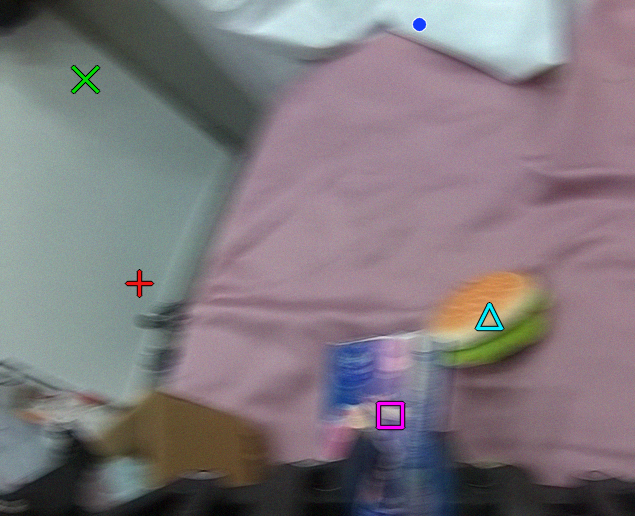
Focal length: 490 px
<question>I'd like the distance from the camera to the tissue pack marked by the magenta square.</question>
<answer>The tissue pack marked by the magenta square sits about 13.2 cm away.</answer>
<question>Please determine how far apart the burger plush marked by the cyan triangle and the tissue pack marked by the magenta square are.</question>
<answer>They're about 10.5 cm apart.</answer>
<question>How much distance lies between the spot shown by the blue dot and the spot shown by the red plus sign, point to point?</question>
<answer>Best guess: 119.7 cm.</answer>
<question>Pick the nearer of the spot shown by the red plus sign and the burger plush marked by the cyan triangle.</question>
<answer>Looks like the burger plush marked by the cyan triangle.</answer>
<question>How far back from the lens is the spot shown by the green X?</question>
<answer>It's roughly 131.6 cm from the lens.</answer>
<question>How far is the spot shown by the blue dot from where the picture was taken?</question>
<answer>Approximately 43.8 cm.</answer>
